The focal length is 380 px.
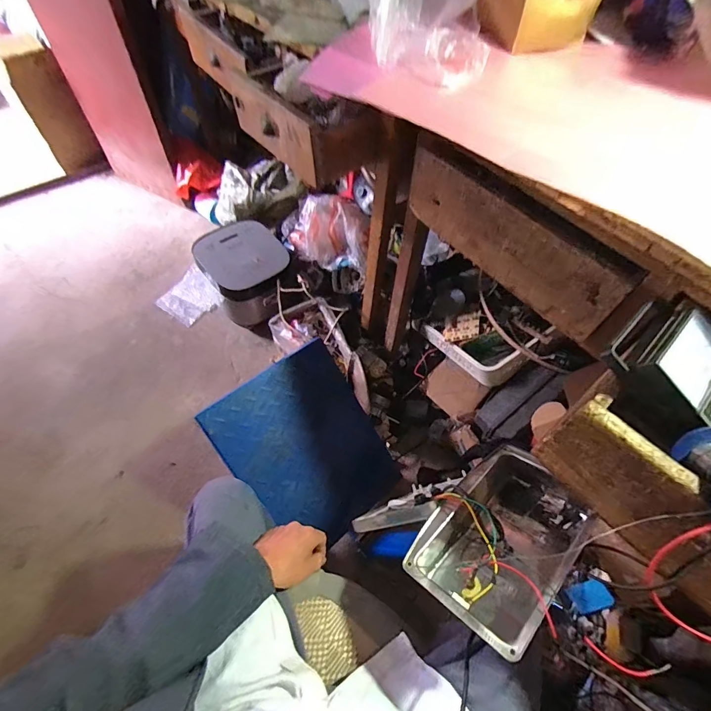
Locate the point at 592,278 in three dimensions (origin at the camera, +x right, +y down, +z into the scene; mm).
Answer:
(327, -106, 517)

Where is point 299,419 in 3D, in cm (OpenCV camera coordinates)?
(-13.3, 15.1, 89.2)

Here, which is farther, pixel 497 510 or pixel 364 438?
pixel 364 438

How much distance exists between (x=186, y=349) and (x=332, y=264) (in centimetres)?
57.5

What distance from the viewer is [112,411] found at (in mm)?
1184

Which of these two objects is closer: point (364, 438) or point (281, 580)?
point (281, 580)

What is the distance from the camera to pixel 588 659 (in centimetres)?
85.4

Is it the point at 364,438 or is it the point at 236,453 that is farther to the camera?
the point at 364,438

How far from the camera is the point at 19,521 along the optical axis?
945 mm

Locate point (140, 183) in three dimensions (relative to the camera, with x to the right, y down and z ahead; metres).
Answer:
(-1.062, -0.849, 1.854)

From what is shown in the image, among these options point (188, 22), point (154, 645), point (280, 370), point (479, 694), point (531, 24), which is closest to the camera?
point (154, 645)

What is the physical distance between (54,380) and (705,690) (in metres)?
1.82

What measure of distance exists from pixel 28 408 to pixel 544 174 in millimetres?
1490

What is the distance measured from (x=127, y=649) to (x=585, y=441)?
486 millimetres

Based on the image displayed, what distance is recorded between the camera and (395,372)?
3.950ft

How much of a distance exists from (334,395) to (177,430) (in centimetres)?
51.4

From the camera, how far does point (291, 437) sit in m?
0.88

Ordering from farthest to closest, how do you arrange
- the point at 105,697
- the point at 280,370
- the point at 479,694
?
the point at 280,370
the point at 479,694
the point at 105,697

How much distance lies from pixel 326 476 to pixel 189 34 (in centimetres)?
129.7

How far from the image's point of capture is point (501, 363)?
0.89 m

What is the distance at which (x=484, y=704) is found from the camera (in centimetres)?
43.7

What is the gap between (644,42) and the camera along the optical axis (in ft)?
2.17

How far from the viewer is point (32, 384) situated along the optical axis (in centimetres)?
120.4
